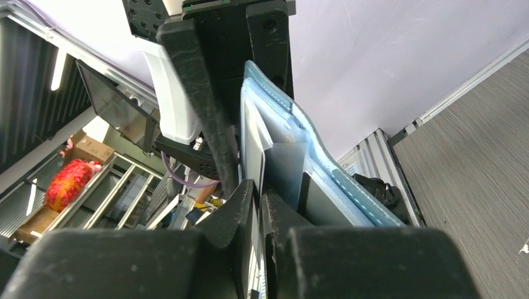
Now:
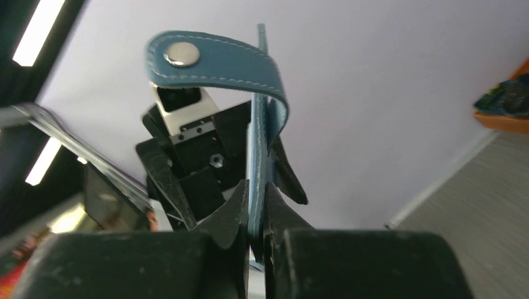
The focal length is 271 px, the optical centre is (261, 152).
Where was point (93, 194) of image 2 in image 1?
[101, 99]
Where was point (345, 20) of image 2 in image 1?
out of view
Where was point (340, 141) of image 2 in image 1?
[372, 23]
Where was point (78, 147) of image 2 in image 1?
[68, 45]
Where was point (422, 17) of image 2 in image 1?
out of view
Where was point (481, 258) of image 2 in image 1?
[528, 157]
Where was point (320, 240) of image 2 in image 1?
on the gripper
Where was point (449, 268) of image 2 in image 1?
on the gripper
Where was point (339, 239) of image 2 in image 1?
on the gripper
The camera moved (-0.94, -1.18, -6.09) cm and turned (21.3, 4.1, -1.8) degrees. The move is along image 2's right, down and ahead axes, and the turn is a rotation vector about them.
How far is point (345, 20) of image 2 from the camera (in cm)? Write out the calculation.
In image 1: out of view, so can't triangulate
Depth by eye ≈ 61.4 cm
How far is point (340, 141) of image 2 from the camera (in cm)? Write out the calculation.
In image 1: (372, 23)
Lens distortion: small
With the camera's turn undone = (372, 23) rotated by (-21.3, -4.1, 1.8) degrees = (343, 137)
Shift in y = 137 - 141 = -4 px, too small to triangulate
Depth by eye ≈ 70.6 cm
